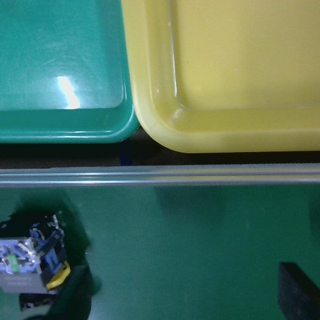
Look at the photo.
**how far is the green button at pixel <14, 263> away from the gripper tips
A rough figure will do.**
115 mm

